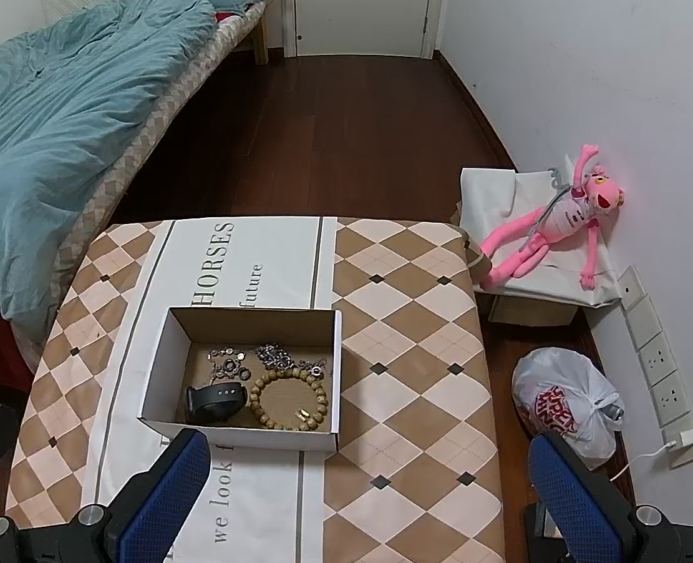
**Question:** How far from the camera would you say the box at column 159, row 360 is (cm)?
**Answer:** 33.7

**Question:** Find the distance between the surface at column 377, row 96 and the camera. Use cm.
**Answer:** 177.1

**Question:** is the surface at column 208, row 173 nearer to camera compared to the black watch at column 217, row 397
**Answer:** No.

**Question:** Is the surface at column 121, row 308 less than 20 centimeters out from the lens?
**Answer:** No.

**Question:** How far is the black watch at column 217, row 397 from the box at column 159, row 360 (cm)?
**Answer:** 7.4

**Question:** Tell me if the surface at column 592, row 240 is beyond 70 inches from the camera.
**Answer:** No.

